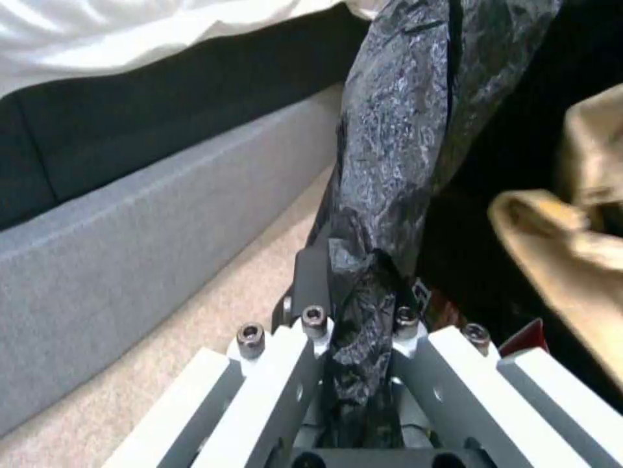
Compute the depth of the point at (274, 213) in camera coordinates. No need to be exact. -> Its depth is about 68 centimetres.
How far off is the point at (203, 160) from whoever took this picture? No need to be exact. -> 50 centimetres, roughly.
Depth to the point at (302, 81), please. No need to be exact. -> It's 66 centimetres away.
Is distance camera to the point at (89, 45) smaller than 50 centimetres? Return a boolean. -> True
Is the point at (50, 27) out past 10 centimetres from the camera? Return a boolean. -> True
